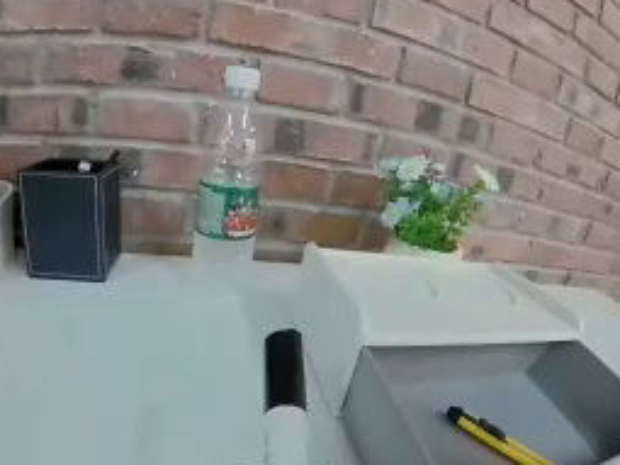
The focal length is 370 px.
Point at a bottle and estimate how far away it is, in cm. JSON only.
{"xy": [229, 186], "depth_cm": 34.2}
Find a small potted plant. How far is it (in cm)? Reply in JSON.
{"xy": [429, 213], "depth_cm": 40.2}
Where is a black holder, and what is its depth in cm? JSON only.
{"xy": [71, 222], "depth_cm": 33.7}
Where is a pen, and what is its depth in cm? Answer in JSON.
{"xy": [487, 434], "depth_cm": 23.7}
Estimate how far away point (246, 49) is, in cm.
38.3
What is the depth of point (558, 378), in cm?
29.6
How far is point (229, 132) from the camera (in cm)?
33.4
